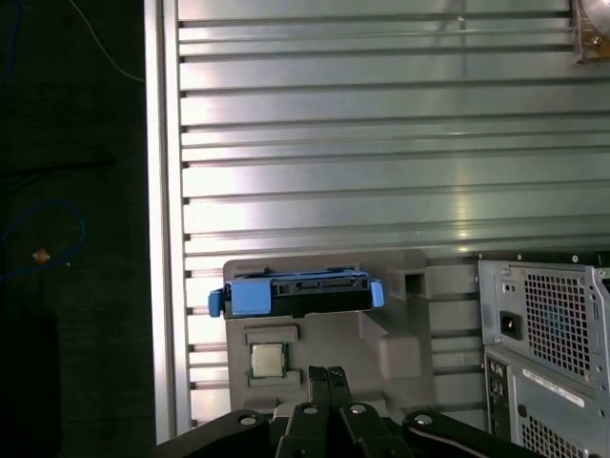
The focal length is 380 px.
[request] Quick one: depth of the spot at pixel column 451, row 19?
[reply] 427 mm
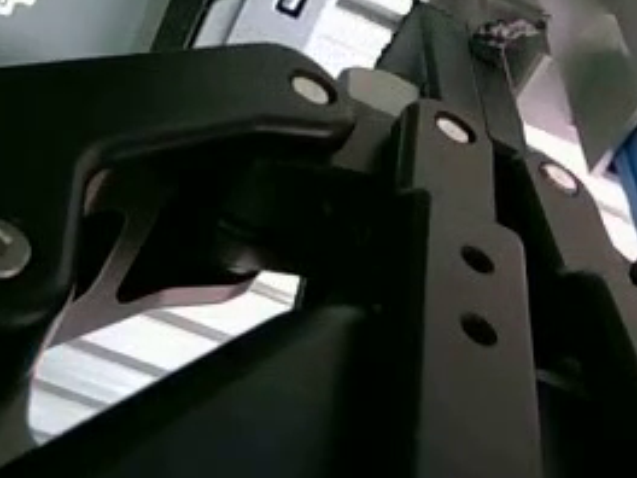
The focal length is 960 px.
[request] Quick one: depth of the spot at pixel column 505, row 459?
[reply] 73 mm
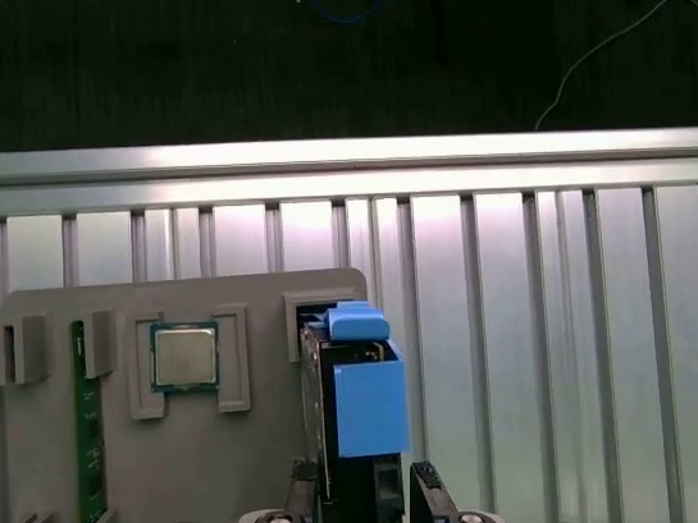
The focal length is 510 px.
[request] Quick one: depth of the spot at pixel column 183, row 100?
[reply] 1124 mm
